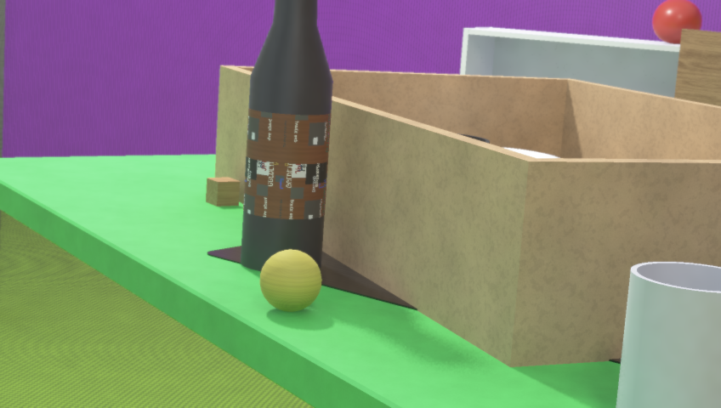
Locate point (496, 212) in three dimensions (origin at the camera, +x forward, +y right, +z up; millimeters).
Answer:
(764, 80, -5)

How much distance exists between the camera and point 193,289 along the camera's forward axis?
0.880m

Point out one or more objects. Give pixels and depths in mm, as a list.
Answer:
- mug [672,337]: 633 mm
- block [222,191]: 1188 mm

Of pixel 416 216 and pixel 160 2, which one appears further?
pixel 160 2

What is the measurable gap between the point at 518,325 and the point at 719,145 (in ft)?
1.656

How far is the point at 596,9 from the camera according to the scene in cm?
350.0

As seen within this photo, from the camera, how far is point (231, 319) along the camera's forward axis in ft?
2.716

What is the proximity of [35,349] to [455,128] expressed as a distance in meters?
1.718

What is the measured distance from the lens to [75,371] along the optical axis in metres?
2.704

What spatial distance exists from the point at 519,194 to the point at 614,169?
2.35 inches

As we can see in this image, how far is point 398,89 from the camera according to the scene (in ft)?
4.387

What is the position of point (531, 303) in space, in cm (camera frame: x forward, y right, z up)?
(74.9, 9.8, -5.7)

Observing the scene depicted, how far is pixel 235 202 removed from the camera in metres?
1.198

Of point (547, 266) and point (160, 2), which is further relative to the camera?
point (160, 2)

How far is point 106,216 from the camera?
3.635 feet

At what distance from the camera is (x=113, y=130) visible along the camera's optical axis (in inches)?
163.83

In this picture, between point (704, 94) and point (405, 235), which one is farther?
point (704, 94)

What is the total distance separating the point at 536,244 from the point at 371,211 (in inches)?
8.36
